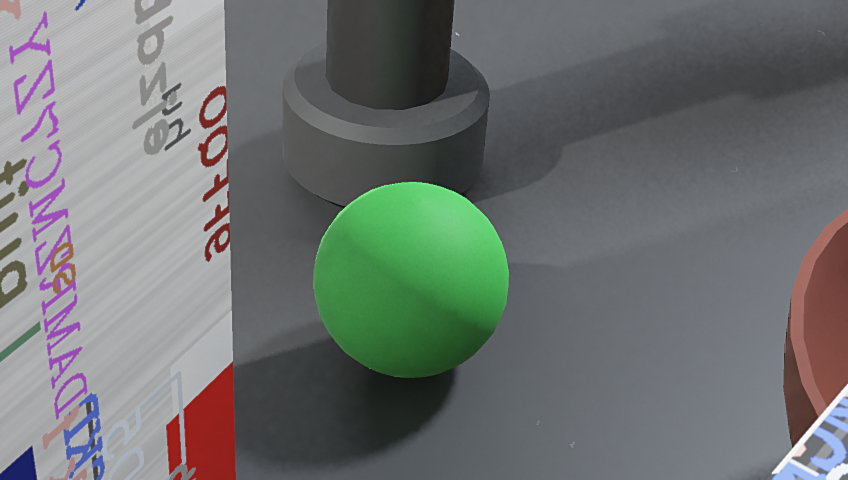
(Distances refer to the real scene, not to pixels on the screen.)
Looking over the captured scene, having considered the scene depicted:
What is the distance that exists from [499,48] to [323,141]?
13.7cm

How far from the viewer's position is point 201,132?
313mm

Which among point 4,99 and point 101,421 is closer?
point 4,99

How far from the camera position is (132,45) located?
0.279m

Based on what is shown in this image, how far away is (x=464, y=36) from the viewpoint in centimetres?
59.7

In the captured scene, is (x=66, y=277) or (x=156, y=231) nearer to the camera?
(x=66, y=277)

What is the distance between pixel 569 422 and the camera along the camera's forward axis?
418mm

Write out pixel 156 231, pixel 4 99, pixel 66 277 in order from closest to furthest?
pixel 4 99 < pixel 66 277 < pixel 156 231

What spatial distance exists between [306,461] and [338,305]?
4.4 centimetres

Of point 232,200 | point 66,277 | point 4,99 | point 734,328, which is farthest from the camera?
point 232,200

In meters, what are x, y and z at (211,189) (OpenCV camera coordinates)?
(-0.048, -0.011, 0.325)

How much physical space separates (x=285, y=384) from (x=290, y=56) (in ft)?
0.626

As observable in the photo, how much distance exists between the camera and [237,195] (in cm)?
49.7

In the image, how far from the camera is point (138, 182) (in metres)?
0.298

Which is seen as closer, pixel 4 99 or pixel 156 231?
pixel 4 99

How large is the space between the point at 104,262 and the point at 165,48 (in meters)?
0.046

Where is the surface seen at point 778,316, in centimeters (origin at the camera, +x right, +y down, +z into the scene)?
(11.3, 2.4, 46.3)

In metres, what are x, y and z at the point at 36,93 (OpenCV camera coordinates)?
(-0.069, -0.026, 0.259)

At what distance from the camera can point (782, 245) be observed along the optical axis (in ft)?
1.619

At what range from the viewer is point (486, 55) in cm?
58.5

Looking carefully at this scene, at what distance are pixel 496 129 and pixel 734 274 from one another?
11.1 centimetres

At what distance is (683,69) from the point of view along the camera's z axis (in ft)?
1.922

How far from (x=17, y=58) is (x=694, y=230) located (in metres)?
0.297
